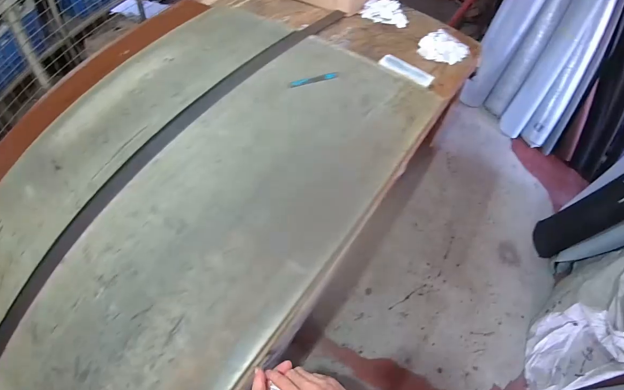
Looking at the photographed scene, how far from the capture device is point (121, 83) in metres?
0.938

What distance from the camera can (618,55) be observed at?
1.353 metres

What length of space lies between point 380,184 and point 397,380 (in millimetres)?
965

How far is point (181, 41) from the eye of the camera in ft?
3.530

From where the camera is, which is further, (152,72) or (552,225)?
(552,225)

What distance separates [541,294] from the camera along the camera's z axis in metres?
1.426

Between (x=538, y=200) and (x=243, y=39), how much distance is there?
6.213 feet

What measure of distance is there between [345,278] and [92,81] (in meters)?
1.376

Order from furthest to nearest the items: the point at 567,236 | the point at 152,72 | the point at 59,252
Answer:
the point at 567,236, the point at 152,72, the point at 59,252

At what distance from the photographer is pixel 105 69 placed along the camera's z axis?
1053mm

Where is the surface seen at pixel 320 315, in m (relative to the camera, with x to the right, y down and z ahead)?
(0.030, 0.503, 1.321)

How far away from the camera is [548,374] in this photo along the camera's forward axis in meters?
1.059

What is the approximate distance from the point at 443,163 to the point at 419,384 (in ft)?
4.024

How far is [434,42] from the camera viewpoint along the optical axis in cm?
110.5

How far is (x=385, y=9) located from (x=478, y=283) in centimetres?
135.8

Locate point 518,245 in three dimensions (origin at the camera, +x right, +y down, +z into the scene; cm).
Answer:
(114.2, 26.2, 155.8)

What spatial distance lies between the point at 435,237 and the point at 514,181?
77.2 centimetres

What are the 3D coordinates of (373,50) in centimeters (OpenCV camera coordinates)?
(20.2, -51.0, 106.0)

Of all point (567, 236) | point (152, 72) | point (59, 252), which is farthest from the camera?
point (567, 236)

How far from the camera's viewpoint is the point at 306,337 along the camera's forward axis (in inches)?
50.56

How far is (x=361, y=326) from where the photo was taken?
133.7cm

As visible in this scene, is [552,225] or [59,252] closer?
[59,252]
